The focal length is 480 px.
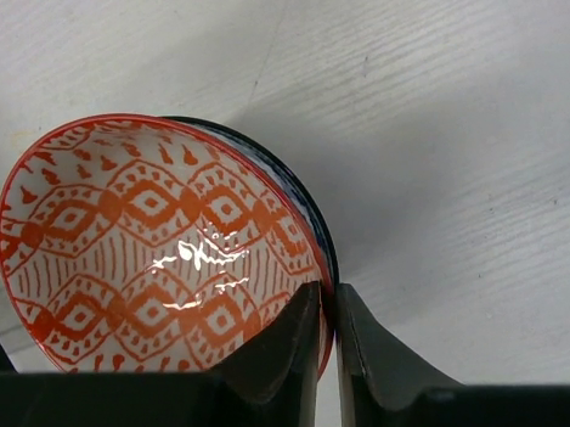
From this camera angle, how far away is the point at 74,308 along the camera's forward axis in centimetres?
18.6

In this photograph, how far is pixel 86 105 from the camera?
9.22 inches

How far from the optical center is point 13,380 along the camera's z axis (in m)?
0.036

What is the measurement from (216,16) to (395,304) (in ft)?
0.486

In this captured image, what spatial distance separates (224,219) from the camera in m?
0.191

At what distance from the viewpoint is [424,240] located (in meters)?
0.206

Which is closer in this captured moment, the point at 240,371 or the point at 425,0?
the point at 240,371

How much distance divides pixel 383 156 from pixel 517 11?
75 mm

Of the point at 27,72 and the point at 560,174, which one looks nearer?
the point at 560,174

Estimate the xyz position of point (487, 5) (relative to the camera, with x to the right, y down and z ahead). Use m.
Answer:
(0.078, -0.080, 0.179)

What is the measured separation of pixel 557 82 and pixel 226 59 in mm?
135

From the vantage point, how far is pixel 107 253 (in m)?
0.193

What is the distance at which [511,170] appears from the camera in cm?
19.0

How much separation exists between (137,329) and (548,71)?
0.192 meters

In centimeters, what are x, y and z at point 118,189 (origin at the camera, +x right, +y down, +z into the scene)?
(-6.2, -0.9, 18.5)

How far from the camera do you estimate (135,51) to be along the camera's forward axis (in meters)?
0.222

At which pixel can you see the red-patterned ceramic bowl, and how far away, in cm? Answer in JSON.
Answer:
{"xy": [162, 253], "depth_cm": 19.9}

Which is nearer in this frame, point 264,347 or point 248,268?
point 264,347

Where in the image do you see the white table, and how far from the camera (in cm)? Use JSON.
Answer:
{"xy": [515, 121], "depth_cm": 18.5}
